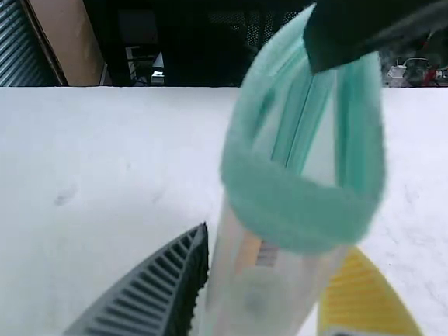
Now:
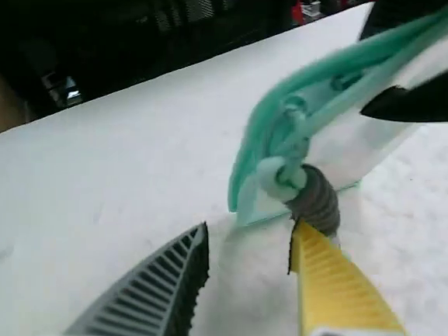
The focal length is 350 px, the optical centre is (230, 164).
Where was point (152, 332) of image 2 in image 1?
on the gripper
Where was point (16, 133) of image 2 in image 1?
[103, 91]
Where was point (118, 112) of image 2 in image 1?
[200, 106]
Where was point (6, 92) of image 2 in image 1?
[93, 49]
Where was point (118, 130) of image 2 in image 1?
[195, 123]
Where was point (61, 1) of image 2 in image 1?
out of view
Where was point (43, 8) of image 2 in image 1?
out of view
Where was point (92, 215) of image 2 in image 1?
[149, 193]
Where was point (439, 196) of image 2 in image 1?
out of view
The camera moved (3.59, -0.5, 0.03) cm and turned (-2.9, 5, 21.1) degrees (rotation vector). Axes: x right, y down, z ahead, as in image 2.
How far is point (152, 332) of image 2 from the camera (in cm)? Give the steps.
In image 1: it moves with the camera, so can't triangulate
Estimated depth: about 8.1 cm
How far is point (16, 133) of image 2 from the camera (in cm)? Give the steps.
In image 1: (103, 91)
Lens distortion: small
Without the rotation = (103, 91) rotated by (2.9, -5, -21.1) degrees = (44, 129)
Parallax in x = 44 - 16 = 28 px
Pixels from centre = 44 - 230 = -186 px
Depth = (focal length * move right - pixels from centre * move ahead) / parallax = (350 * 3.59 - (-186) * 0.03) / 28 = (1256.5 - (-5.58)) / 28 = 1262.08 / 28 = 45.1 cm
